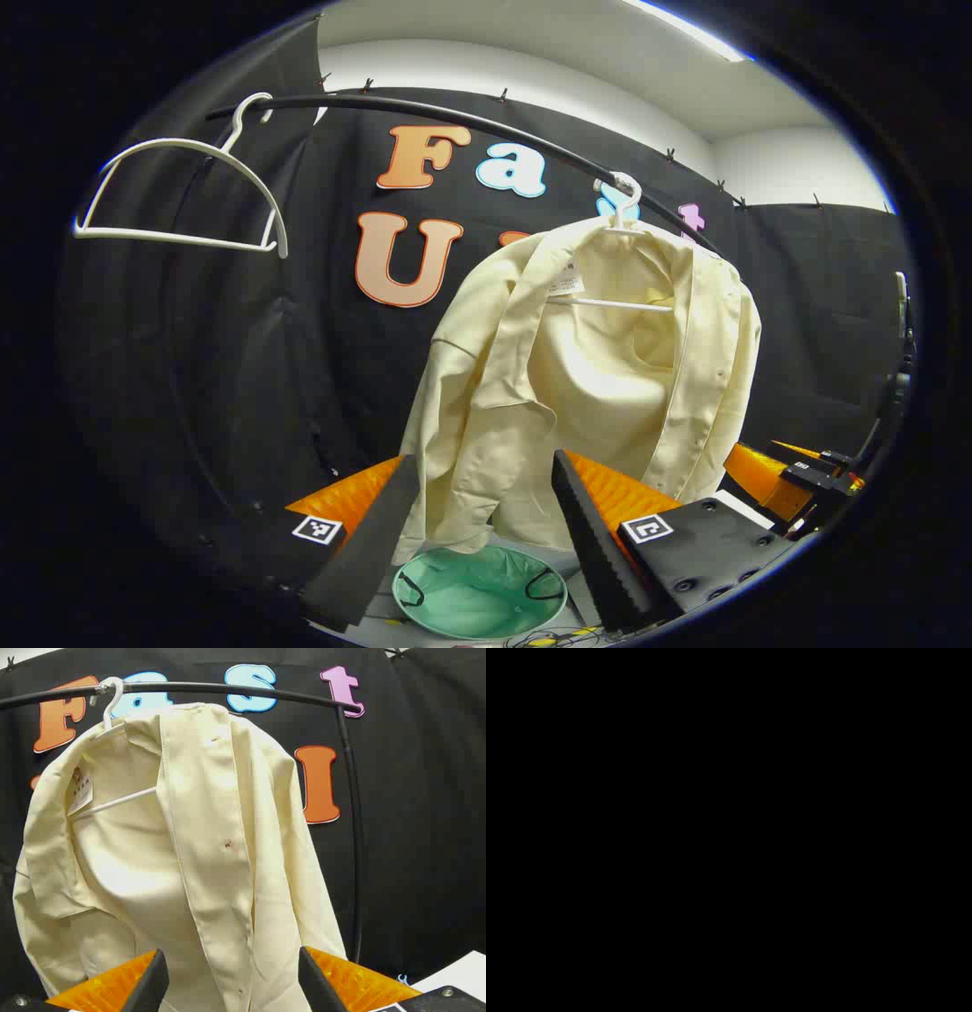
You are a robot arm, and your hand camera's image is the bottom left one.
Depth to pixel (312, 723), please. About 956mm
How far off is pixel (227, 807) from pixel (153, 945)? About 260mm
Distance of pixel (80, 711) from the lens? About 784mm
Could you estimate how far pixel (153, 945) is from the camera? About 344mm
Which is farther out, pixel (229, 866) or pixel (175, 680)? Pixel (175, 680)
How far does the camera sit from pixel (400, 831)? About 1052mm
What's the depth to pixel (227, 807)? About 235mm
What's the length of the vector from pixel (312, 723) to pixel (80, 711)? About 870mm
